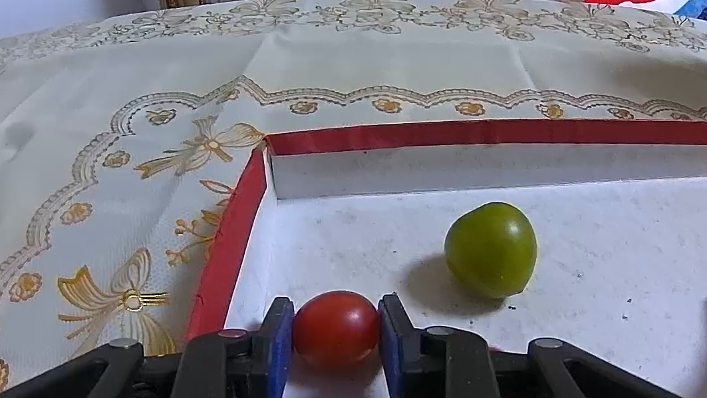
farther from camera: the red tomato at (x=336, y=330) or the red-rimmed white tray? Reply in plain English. I think the red-rimmed white tray.
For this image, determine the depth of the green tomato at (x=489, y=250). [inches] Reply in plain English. I'd say 6.5in.
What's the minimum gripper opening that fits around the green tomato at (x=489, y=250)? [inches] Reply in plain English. Roughly 1.3in.
